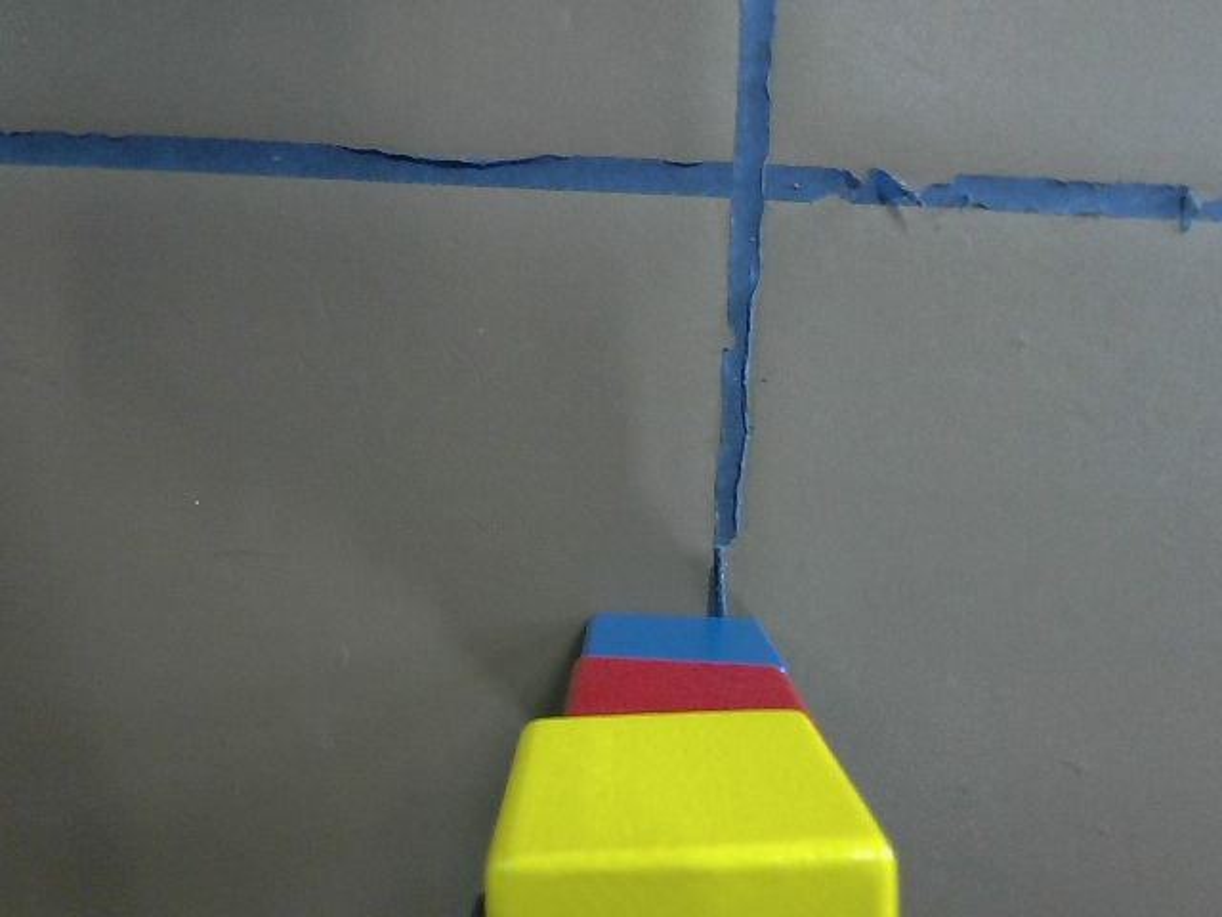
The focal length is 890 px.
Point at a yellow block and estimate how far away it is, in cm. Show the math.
Position in the image: (642, 812)
Opposite edges: (501, 813), (869, 813)
Size in pixels = 869 − 501 = 368 px
True size ≈ 5.4 cm
Distance from the camera = focal length × true size / size in pixels = 890 × 5.4 / 368 = 13.1 cm
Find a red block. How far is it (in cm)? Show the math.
Position in the image: (608, 686)
Opposite edges: (569, 686), (793, 686)
Size in pixels = 793 − 569 = 224 px
True size ≈ 4.9 cm
Distance from the camera = focal length × true size / size in pixels = 890 × 4.9 / 224 = 19.5 cm
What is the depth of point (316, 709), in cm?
26.2
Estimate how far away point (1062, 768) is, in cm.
26.2
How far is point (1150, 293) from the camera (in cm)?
25.3
